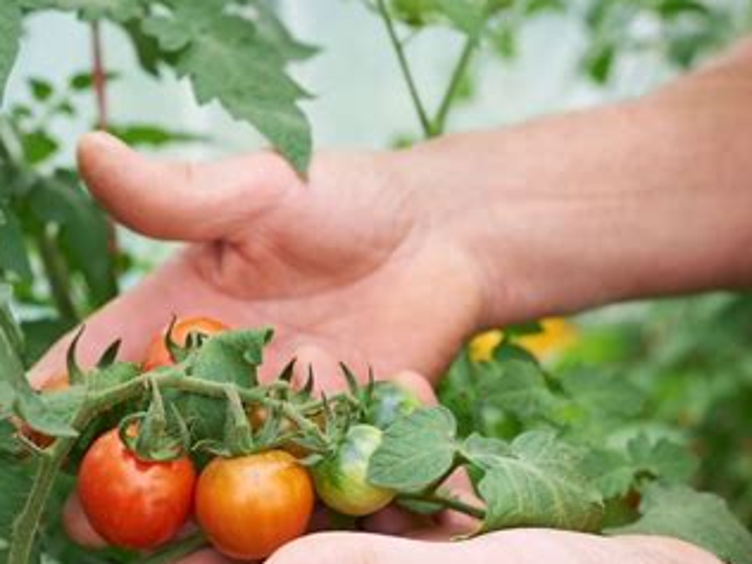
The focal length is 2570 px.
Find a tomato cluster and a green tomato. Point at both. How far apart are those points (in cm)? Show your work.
Tomato cluster: at (227, 486), depth ≈ 74.5 cm
Green tomato: at (351, 474), depth ≈ 74.9 cm
Difference across the image ≈ 3.6 cm
Depth difference = 74.9 − 74.5 = 0.4 cm
Straight-line distance = √(difference across the image² + depth difference²) = √(3.6² + 0.4²) = 3.6 cm
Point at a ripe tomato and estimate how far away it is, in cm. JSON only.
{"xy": [134, 493], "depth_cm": 75.2}
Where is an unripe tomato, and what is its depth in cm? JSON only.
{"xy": [253, 503], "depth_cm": 73.9}
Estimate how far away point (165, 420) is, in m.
0.740
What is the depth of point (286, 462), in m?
0.753
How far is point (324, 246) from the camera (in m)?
0.941
